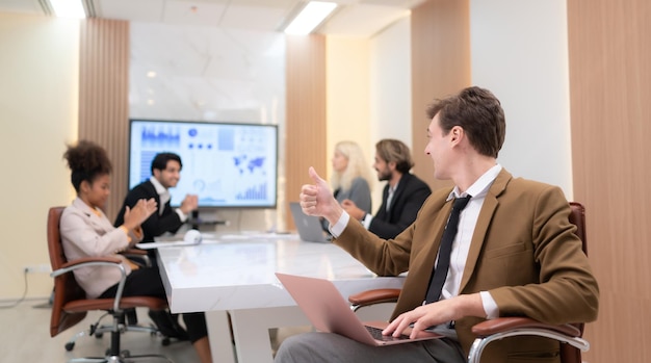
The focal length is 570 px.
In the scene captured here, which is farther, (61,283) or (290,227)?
(290,227)

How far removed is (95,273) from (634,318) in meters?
3.00

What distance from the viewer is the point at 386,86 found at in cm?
670

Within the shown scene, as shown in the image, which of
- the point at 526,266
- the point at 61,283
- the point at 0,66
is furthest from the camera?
the point at 0,66

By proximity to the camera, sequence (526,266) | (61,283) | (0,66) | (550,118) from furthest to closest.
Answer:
1. (0,66)
2. (550,118)
3. (61,283)
4. (526,266)

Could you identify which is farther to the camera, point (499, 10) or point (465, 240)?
point (499, 10)

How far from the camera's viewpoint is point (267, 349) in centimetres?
210

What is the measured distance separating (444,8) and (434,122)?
3.77 m

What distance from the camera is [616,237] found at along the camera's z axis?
3.18 meters

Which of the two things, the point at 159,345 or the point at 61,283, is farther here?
the point at 159,345

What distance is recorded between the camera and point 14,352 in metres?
3.91

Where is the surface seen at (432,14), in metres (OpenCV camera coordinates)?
(1.03, -1.62, 5.51)

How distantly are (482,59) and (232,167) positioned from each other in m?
2.98

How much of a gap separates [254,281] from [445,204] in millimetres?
719

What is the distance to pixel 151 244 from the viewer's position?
3580 mm

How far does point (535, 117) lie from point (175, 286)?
9.91ft

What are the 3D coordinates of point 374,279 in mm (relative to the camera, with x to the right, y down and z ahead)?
(182, 359, 2090)

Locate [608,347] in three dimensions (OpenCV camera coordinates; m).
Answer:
(1.61, 0.95, 3.23)

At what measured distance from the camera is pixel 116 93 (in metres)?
6.14

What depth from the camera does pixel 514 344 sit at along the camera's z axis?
1.57m

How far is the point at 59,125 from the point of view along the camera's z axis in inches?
239

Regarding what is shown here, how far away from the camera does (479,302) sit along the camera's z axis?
149cm

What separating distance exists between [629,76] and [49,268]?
18.3ft
